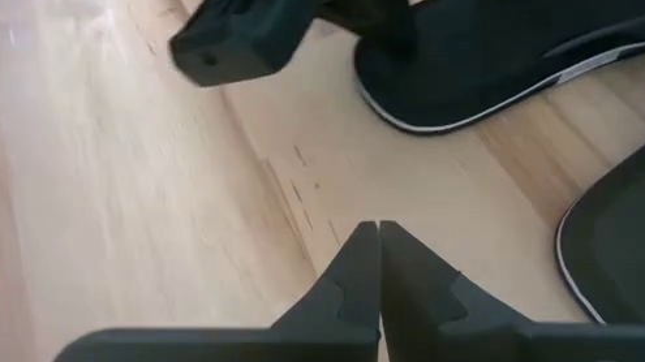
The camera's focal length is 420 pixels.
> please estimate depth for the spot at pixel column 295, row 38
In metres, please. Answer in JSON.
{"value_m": 0.142}
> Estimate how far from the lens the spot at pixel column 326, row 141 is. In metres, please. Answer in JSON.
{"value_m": 0.233}
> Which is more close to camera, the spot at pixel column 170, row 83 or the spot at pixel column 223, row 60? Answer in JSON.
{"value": "spot at pixel column 223, row 60"}
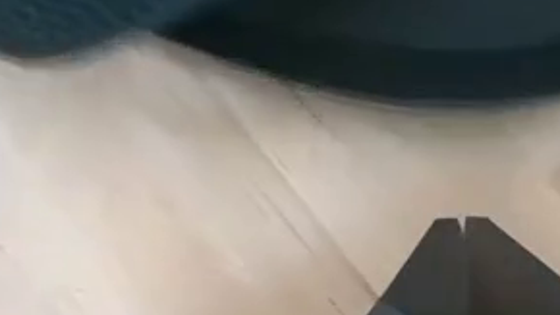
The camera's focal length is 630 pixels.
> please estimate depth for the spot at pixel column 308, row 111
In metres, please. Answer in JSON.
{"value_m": 0.151}
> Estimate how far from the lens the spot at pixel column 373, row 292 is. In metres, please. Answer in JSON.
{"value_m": 0.142}
